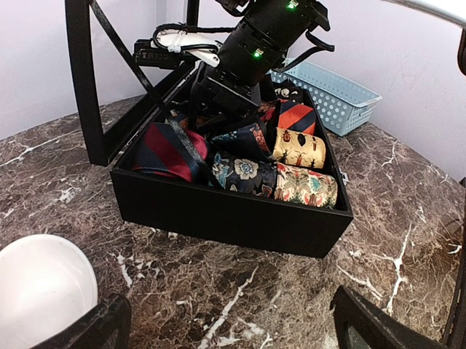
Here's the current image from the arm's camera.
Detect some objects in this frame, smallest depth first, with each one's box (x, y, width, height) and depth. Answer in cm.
- white bowl: [0, 235, 98, 114]; 17.8 cm
- rolled necktie: [132, 123, 76, 59]; 23.7 cm
- rolled necktie: [213, 152, 64, 45]; 23.8 cm
- black box: [111, 76, 242, 181]; 24.1 cm
- rolled necktie: [275, 164, 63, 45]; 25.1 cm
- rolled necktie: [273, 128, 53, 41]; 30.6 cm
- rolled necktie: [277, 101, 40, 34]; 37.5 cm
- rolled necktie: [275, 80, 29, 23]; 43.8 cm
- light blue plastic basket: [272, 61, 110, 75]; 46.3 cm

